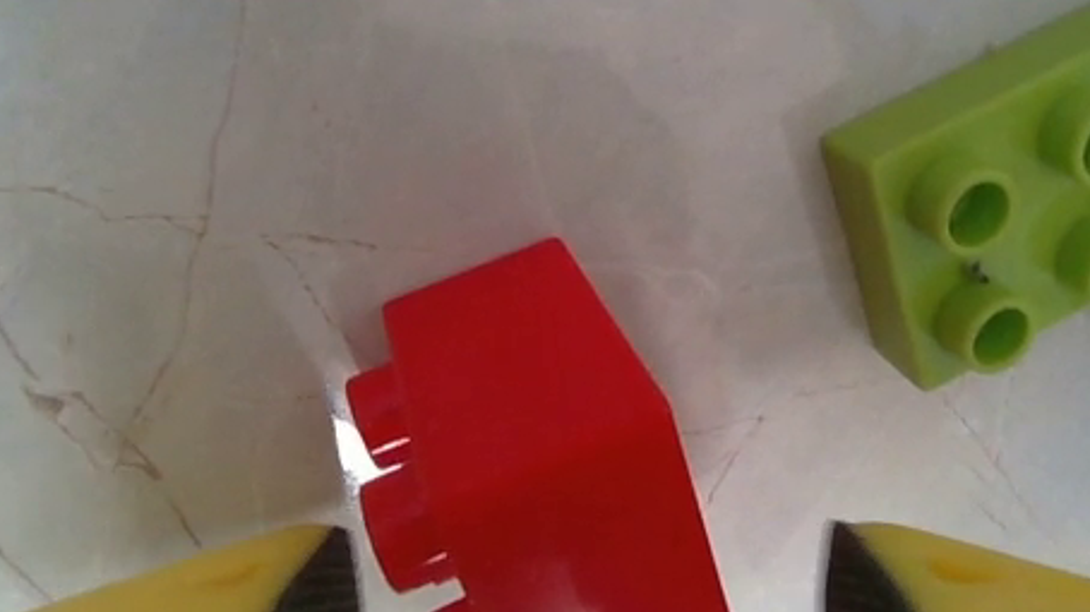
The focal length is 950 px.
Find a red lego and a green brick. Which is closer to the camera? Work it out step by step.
Red lego: at (517, 418), depth ≈ 7.2 cm
Green brick: at (1019, 190), depth ≈ 9.8 cm
Comparison: 7.2 < 9.8
Closer to the camera: red lego
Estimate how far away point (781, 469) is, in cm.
11.8
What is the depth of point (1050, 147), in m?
0.10
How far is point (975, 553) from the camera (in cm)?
8.0
